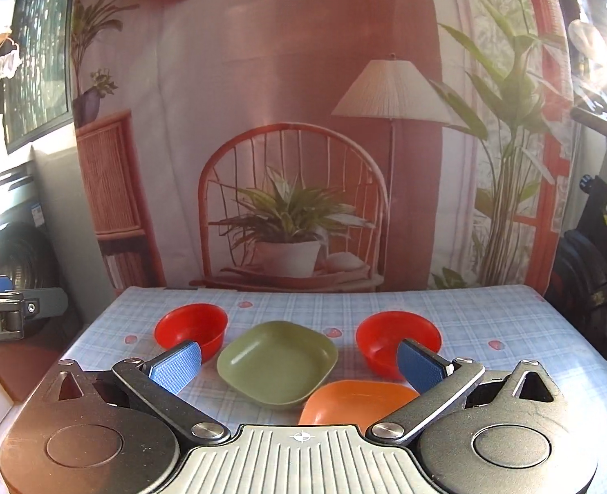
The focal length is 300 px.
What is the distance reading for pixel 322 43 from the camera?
487 mm

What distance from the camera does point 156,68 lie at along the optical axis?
51.6cm

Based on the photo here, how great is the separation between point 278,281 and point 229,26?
569 millimetres

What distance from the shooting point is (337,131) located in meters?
0.56

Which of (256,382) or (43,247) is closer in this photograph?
(256,382)

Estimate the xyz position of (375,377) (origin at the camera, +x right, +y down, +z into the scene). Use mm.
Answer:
(97, 171, 373)

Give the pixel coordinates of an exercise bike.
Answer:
[599,249]

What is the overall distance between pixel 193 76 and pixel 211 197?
264 mm

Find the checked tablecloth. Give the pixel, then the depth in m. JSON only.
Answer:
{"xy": [497, 311], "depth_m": 0.473}

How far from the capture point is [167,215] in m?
0.65

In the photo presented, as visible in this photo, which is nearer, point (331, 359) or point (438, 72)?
point (331, 359)

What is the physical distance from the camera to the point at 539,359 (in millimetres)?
343

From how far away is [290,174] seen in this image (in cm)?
60.0

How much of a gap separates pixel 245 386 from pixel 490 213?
61.2 cm

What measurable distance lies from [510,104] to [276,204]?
563mm

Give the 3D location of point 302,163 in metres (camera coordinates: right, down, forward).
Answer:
(-0.002, -0.164, 0.590)

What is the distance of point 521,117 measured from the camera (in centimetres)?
50.3

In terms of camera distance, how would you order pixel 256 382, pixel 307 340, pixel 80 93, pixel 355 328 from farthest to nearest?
pixel 80 93
pixel 355 328
pixel 307 340
pixel 256 382

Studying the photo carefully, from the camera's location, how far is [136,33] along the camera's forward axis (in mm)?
478
